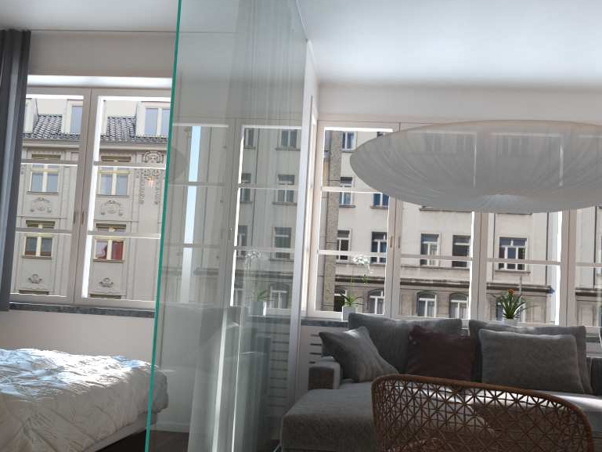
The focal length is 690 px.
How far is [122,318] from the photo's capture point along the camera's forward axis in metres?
4.86

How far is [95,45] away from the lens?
5.15 meters

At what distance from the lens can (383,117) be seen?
19.0 feet

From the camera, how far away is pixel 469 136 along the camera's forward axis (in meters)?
2.69

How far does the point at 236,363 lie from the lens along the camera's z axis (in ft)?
9.77

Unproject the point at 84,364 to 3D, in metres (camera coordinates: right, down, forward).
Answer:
(-1.09, 0.70, 3.46)

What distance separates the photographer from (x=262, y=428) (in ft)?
12.3

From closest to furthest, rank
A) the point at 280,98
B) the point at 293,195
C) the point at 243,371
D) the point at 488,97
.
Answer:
the point at 243,371, the point at 280,98, the point at 293,195, the point at 488,97

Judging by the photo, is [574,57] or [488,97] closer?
[574,57]

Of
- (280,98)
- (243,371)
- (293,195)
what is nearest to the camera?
(243,371)

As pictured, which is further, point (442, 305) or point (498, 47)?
point (442, 305)

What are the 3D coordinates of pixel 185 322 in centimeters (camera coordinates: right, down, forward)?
(-37, 30, 218)

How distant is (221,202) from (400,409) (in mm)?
1042

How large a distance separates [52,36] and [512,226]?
183 feet

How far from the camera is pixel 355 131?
64.6 meters

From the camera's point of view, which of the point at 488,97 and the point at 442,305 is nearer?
the point at 488,97

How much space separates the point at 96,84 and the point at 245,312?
2.92 meters

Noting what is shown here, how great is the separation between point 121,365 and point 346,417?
139cm

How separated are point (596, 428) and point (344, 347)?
1972 mm

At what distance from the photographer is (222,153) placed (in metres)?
2.59

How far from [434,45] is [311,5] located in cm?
102

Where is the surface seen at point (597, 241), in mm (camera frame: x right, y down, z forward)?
(22392, 1190, 52029)

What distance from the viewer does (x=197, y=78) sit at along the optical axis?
2215 millimetres
